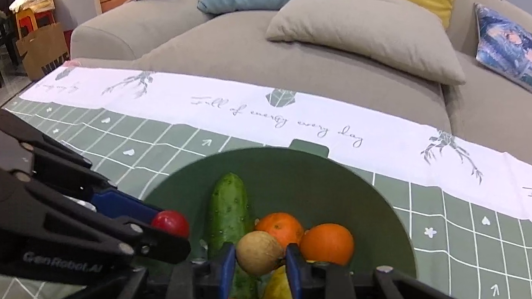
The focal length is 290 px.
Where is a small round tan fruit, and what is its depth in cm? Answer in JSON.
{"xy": [260, 252], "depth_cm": 14.2}
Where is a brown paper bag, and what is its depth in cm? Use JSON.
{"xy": [43, 51], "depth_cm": 134.1}
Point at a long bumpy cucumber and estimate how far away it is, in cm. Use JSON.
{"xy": [230, 221], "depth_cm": 21.0}
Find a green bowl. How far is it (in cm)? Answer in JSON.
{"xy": [306, 185], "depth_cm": 23.9}
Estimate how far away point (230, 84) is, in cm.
47.9
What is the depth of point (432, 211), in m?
0.284
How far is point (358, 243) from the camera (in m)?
0.218
